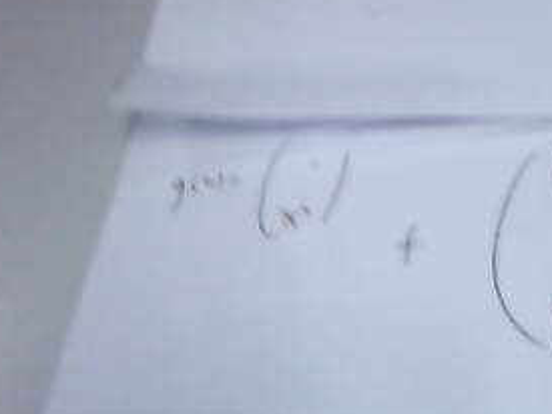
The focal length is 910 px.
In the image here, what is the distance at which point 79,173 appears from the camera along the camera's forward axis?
194 millimetres

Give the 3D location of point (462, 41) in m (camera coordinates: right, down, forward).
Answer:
(0.039, -0.035, 0.189)

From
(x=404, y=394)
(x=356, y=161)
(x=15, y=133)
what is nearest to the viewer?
(x=404, y=394)

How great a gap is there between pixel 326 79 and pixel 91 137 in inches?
1.97

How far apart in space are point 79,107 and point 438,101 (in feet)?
0.253

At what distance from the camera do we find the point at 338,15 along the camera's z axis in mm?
202

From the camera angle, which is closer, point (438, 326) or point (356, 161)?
point (438, 326)

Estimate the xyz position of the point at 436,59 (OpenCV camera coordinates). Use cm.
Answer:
(3.3, -3.1, 18.7)

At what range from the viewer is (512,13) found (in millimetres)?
190

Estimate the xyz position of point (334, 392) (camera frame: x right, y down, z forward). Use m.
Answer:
(0.010, 0.031, 0.152)

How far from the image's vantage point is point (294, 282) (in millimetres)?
166

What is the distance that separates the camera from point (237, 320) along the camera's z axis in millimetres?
165

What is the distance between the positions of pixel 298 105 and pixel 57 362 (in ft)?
0.221

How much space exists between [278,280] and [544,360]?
0.050 meters

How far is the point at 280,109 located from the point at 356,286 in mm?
46

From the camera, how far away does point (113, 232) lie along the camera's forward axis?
7.21 inches

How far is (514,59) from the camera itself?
18.2cm

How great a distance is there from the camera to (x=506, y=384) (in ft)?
0.471

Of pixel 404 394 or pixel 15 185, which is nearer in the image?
pixel 404 394

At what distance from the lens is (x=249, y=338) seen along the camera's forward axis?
0.162 metres

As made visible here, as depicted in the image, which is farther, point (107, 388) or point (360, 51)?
point (360, 51)

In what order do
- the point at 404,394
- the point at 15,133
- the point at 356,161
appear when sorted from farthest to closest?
the point at 15,133 → the point at 356,161 → the point at 404,394

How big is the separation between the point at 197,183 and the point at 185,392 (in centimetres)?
4.4
